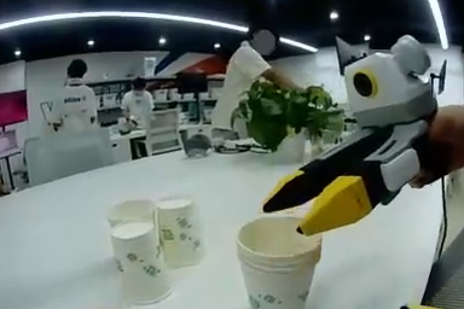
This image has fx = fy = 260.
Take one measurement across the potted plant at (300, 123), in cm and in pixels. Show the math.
Real span ≈ 35.8 cm
Edges: (241, 117), (339, 128)
Span in pixels = √((339 − 241)² + (128 − 117)²) = 99 px
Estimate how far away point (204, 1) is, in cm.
325.2
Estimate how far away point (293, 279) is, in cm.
19.6
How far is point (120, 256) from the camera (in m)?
0.242
